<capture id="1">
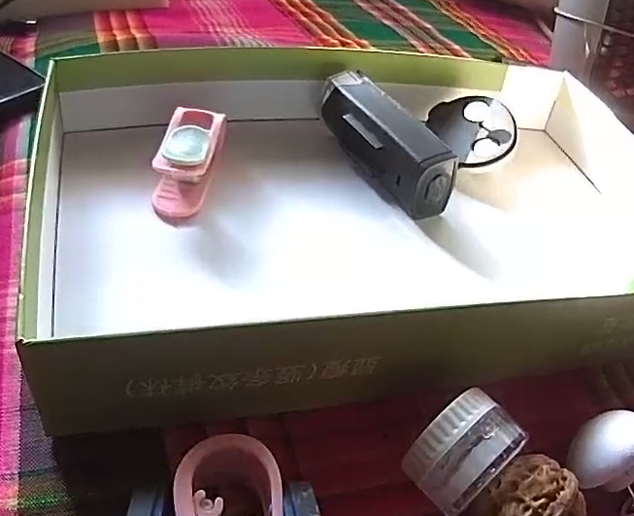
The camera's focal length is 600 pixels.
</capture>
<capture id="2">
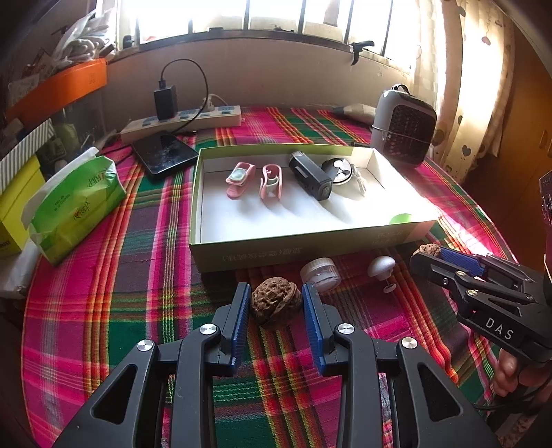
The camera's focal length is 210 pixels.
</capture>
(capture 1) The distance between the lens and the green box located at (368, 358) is 14cm.
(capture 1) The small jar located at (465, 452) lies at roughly 12cm from the camera.
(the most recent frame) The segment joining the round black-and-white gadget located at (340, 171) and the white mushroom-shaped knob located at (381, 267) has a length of 14cm.
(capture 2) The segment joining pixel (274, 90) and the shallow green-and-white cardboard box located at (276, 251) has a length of 51cm.
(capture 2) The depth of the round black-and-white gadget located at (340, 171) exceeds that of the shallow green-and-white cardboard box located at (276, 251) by 9cm.
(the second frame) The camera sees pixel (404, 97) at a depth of 23cm.
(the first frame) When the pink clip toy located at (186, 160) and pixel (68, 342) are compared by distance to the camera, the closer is pixel (68, 342).
